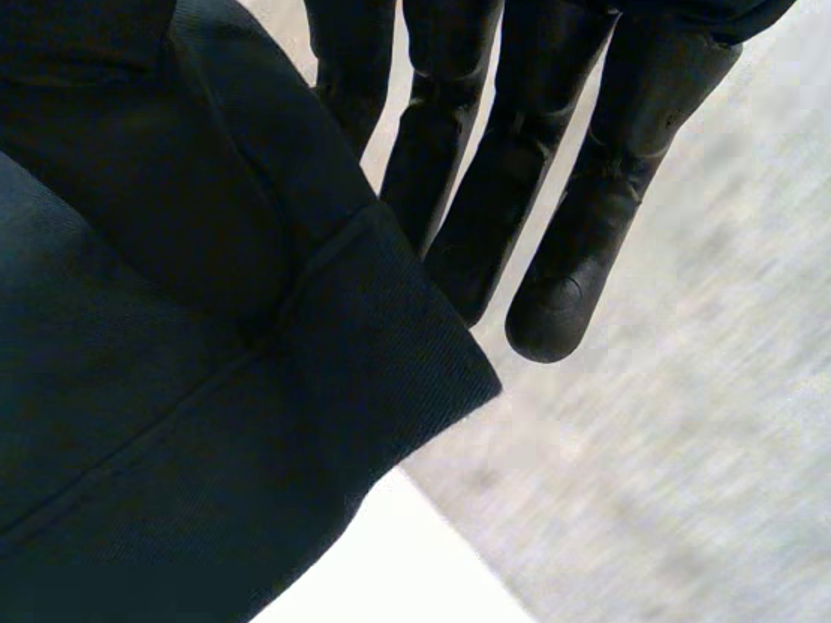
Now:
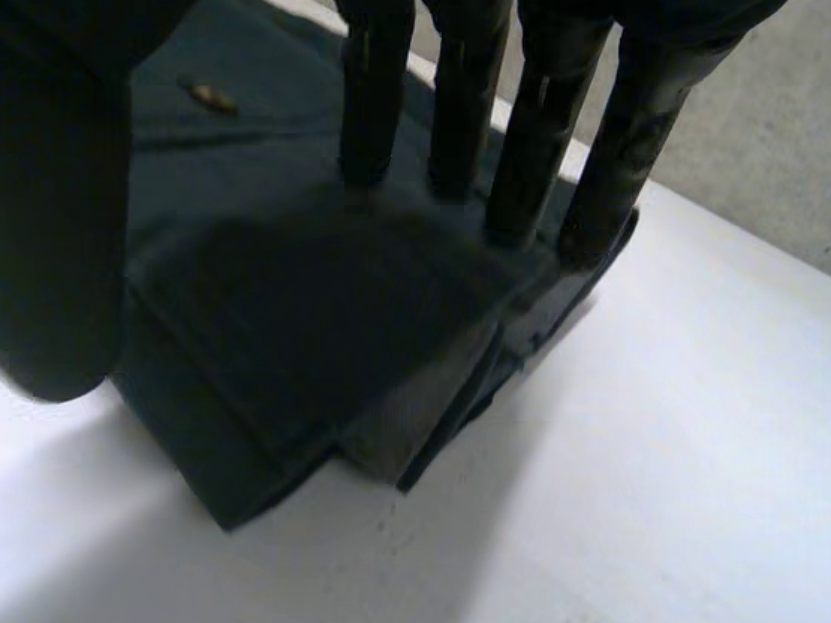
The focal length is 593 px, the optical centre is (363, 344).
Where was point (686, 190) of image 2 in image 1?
[479, 556]
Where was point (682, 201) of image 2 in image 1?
[471, 569]
